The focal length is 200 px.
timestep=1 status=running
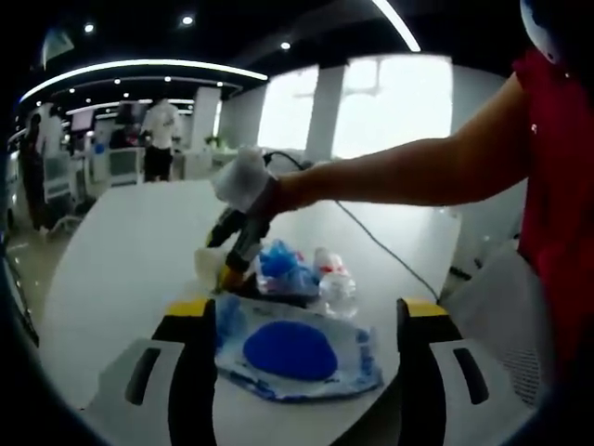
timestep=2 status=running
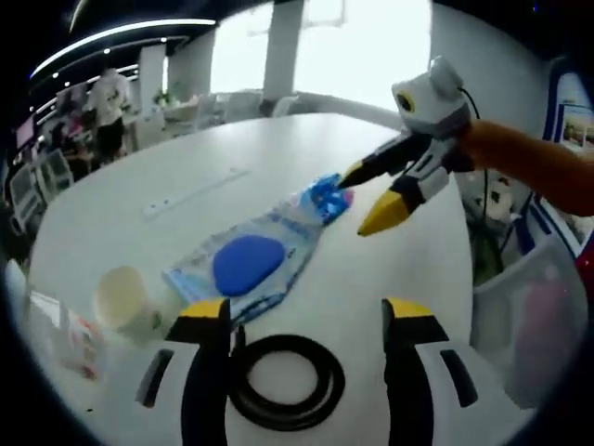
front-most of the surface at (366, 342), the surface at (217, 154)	The surface at (366, 342)
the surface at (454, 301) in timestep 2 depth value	22.5 cm
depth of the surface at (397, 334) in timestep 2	7.1 cm
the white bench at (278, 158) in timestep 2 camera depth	58.0 cm
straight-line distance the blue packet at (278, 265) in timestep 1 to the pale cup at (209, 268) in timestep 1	12.5 cm
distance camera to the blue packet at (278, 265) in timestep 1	34.7 cm
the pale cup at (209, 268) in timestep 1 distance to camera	27.7 cm
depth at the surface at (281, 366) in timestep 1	17.7 cm
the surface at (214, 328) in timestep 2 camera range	7.2 cm
